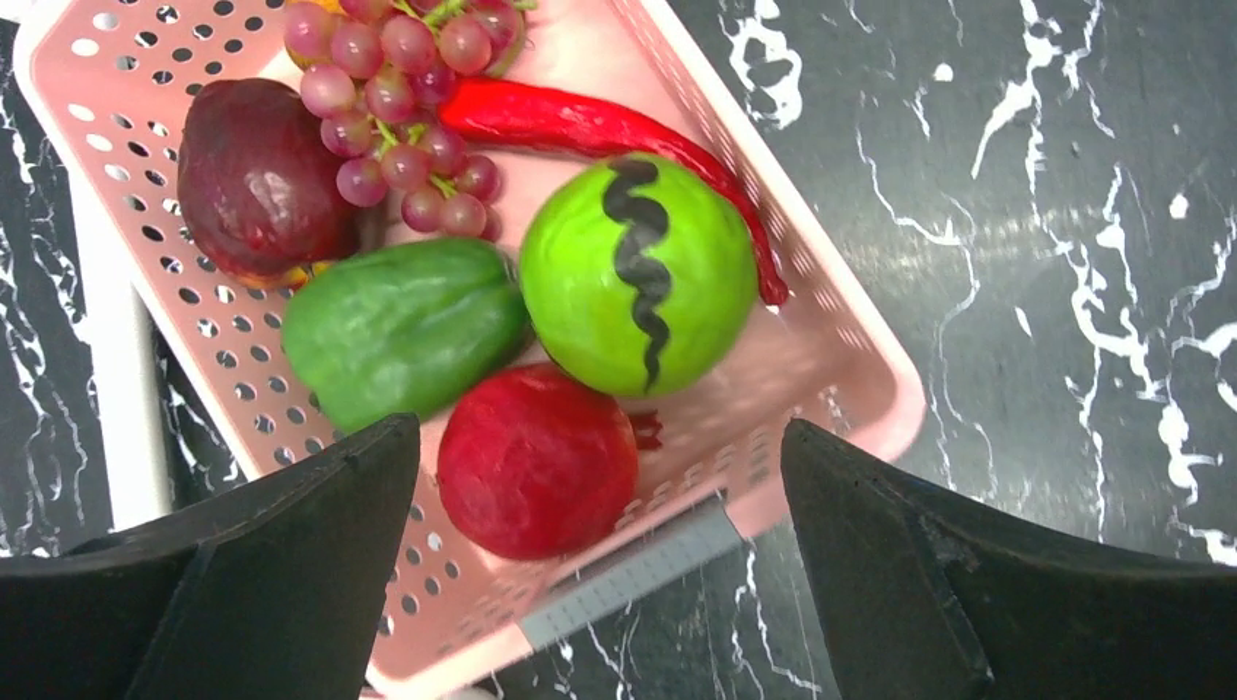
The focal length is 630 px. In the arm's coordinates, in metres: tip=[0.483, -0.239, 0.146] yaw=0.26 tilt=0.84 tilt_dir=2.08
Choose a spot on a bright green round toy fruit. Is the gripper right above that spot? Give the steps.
Bright green round toy fruit: pixel (638, 261)
Where the gripper would land: (647, 398)
Offset right in the picture ≈ 0.001 m
Offset up in the picture ≈ 0.042 m
Picture right, in the arm's axes = (cos(yaw), sin(yaw)) = (cos(0.26), sin(0.26)) = (0.966, 0.257)
Picture up, in the arm's axes = (-sin(yaw), cos(yaw)) = (-0.257, 0.966)
Move = offset right · picture right + offset up · picture up = 0.001 · (0.966, 0.257) + 0.042 · (-0.257, 0.966) = (-0.010, 0.041) m
Target = tip + move = (0.483, -0.239) + (-0.010, 0.041) = (0.473, -0.198) m
Distance to move = √((-0.010)² + 0.041²) = 0.042 m
Lined up (within 0.02 m)? 0.042 ≥ 0.02, so no
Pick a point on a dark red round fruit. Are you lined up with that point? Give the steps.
Dark red round fruit: pixel (538, 455)
Where the gripper would land: (647, 398)
Offset right in the picture ≈ -0.035 m
Offset up in the picture ≈ -0.020 m
Picture right, in the arm's axes = (cos(yaw), sin(yaw)) = (cos(0.26), sin(0.26)) = (0.966, 0.257)
Picture up, in the arm's axes = (-sin(yaw), cos(yaw)) = (-0.257, 0.966)
Move = offset right · picture right + offset up · picture up = -0.035 · (0.966, 0.257) + (-0.020) · (-0.257, 0.966) = (-0.029, -0.028) m
Target = tip + move = (0.483, -0.239) + (-0.029, -0.028) = (0.454, -0.267) m
Distance to move = √((-0.029)² + (-0.028)²) = 0.040 m
Lined up (within 0.02 m)? 0.040 ≥ 0.02, so no
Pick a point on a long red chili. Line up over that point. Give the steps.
Long red chili: pixel (503, 113)
Where the gripper would land: (647, 398)
Offset right in the picture ≈ -0.062 m
Offset up in the picture ≈ 0.103 m
Picture right, in the arm's axes = (cos(yaw), sin(yaw)) = (cos(0.26), sin(0.26)) = (0.966, 0.257)
Picture up, in the arm's axes = (-sin(yaw), cos(yaw)) = (-0.257, 0.966)
Move = offset right · picture right + offset up · picture up = -0.062 · (0.966, 0.257) + 0.103 · (-0.257, 0.966) = (-0.086, 0.084) m
Target = tip + move = (0.483, -0.239) + (-0.086, 0.084) = (0.397, -0.155) m
Distance to move = √((-0.086)² + 0.084²) = 0.120 m
Lined up to begin with (within 0.02 m)? 0.120 ≥ 0.02, so no
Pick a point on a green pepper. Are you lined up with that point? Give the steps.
Green pepper: pixel (406, 321)
Where the gripper would land: (647, 398)
Offset right in the picture ≈ -0.089 m
Offset up in the picture ≈ 0.025 m
Picture right, in the arm's axes = (cos(yaw), sin(yaw)) = (cos(0.26), sin(0.26)) = (0.966, 0.257)
Picture up, in the arm's axes = (-sin(yaw), cos(yaw)) = (-0.257, 0.966)
Move = offset right · picture right + offset up · picture up = -0.089 · (0.966, 0.257) + 0.025 · (-0.257, 0.966) = (-0.092, 0.001) m
Target = tip + move = (0.483, -0.239) + (-0.092, 0.001) = (0.391, -0.238) m
Distance to move = √((-0.092)² + 0.001²) = 0.092 m
Lined up (within 0.02 m)? 0.092 ≥ 0.02, so no
